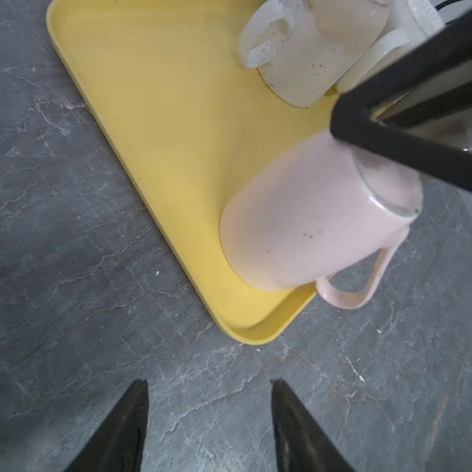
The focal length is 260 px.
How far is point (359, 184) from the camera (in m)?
0.119
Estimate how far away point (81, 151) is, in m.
0.175
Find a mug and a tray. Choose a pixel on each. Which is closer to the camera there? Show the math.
Mug: at (332, 205), depth ≈ 12.9 cm
Tray: at (193, 120), depth ≈ 21.8 cm
Comparison: 12.9 < 21.8
Closer: mug
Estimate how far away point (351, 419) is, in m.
0.205
